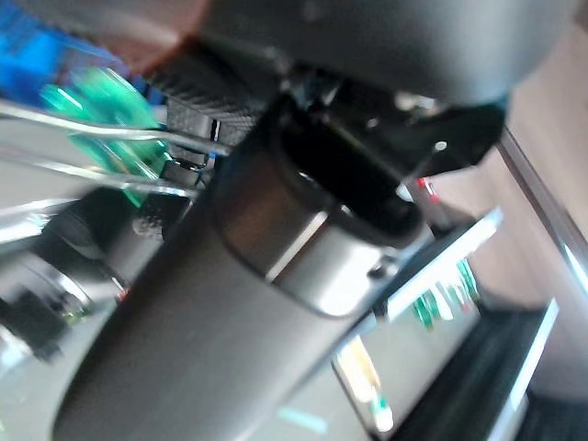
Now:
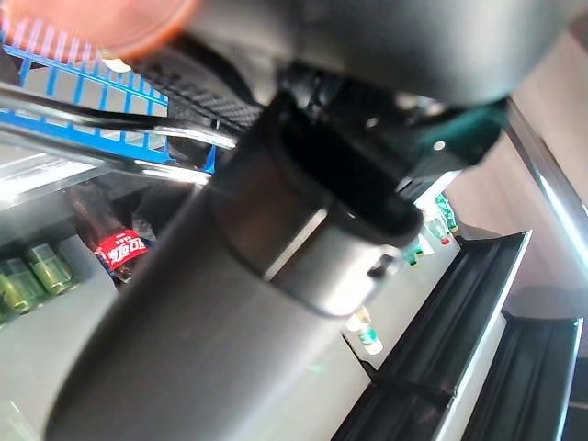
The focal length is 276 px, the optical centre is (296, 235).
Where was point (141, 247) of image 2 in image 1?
hidden
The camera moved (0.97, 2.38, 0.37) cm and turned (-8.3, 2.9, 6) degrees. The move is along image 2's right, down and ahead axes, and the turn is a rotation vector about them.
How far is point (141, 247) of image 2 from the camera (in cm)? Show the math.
In image 1: hidden, so can't triangulate
Estimated depth: about 45.1 cm
